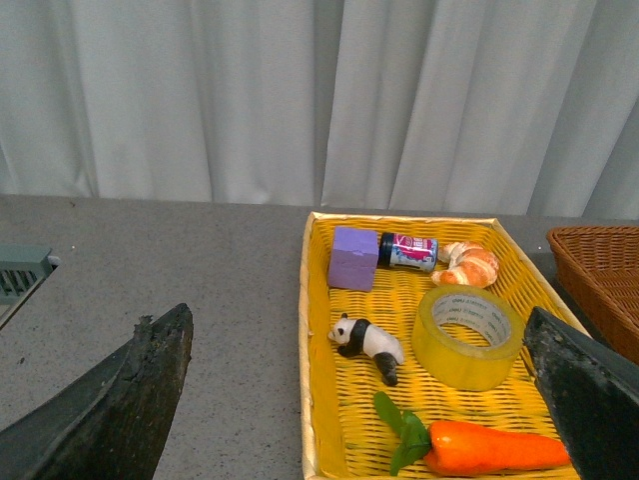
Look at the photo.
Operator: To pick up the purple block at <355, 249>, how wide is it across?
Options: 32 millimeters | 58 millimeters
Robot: 58 millimeters
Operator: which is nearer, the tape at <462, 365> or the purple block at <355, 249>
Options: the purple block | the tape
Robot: the tape
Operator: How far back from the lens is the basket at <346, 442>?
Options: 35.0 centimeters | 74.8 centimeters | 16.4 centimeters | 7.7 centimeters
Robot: 35.0 centimeters
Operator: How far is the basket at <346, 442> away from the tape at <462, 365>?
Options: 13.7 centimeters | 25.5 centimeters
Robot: 13.7 centimeters
